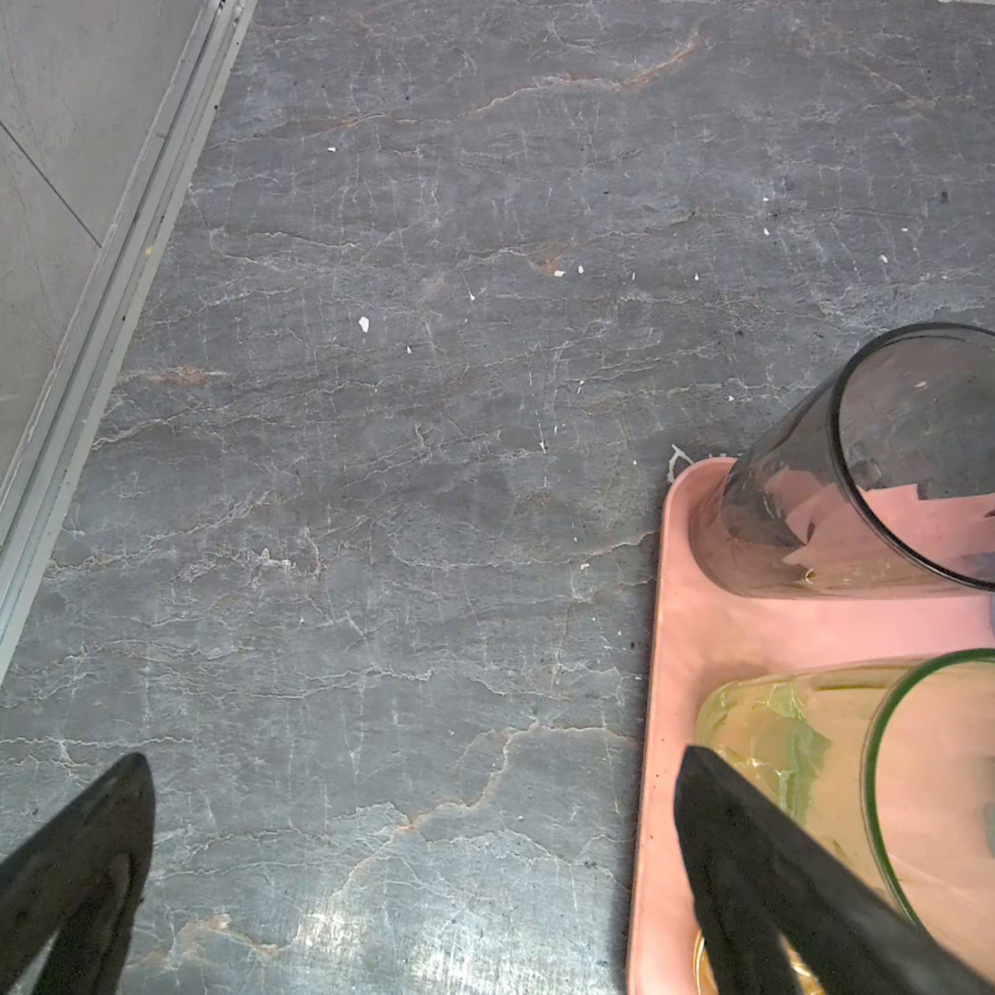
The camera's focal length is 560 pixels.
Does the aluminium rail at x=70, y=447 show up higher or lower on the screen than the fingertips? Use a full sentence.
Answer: In the picture, the aluminium rail at x=70, y=447 appears higher than the fingertips.
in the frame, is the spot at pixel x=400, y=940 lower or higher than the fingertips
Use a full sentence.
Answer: In the frame, the spot at pixel x=400, y=940 appears lower than the fingertips.
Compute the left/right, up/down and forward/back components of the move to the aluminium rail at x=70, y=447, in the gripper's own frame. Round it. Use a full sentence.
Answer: Using the gripper's own axes, the move from the fingertips to the aluminium rail at x=70, y=447 is 21 centimeters left, 5 centimeters down and 26 centimeters forward.
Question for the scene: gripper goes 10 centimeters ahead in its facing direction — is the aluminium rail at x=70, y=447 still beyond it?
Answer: yes
